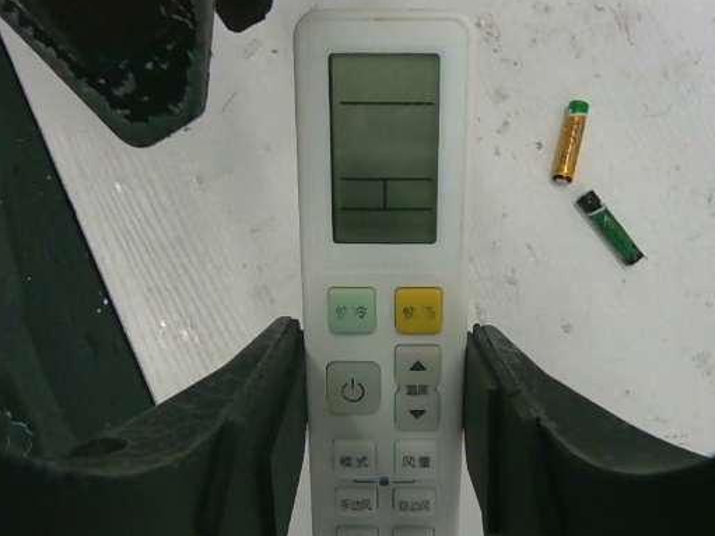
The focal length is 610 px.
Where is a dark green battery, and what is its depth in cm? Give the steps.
Location: (588, 203)
Endpoints: (583, 196), (635, 262)
Size in pixels = √((635 - 583)² + (262 - 196)²) = 84 px
Actual size ≈ 4.2 cm
Depth = focal length · actual size / size in pixels = 610 · 4.2 / 84 = 30.5 cm
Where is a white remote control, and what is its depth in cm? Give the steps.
Location: (382, 63)
Endpoints: (304, 303), (465, 303)
Size in pixels = 465 - 304 = 161 px
Actual size ≈ 3.3 cm
Depth = focal length · actual size / size in pixels = 610 · 3.3 / 161 = 12.5 cm
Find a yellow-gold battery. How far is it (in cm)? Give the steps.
Location: (577, 109)
Endpoints: (560, 184), (580, 100)
Size in pixels = √((580 - 560)² + (184 - 100)²) = 86 px
Actual size ≈ 4.5 cm
Depth = focal length · actual size / size in pixels = 610 · 4.5 / 86 = 31.9 cm
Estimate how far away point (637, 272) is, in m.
0.311
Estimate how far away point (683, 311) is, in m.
0.311
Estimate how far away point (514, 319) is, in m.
0.301
